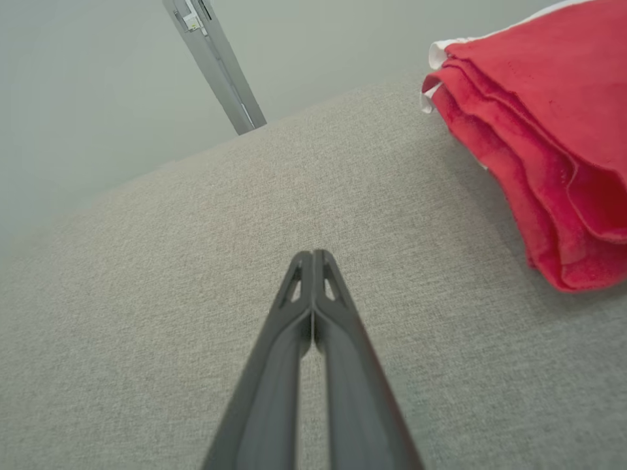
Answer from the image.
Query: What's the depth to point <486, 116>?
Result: 14.2cm
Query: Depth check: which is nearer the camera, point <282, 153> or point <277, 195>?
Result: point <277, 195>
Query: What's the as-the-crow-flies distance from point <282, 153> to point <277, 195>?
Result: 6.5cm
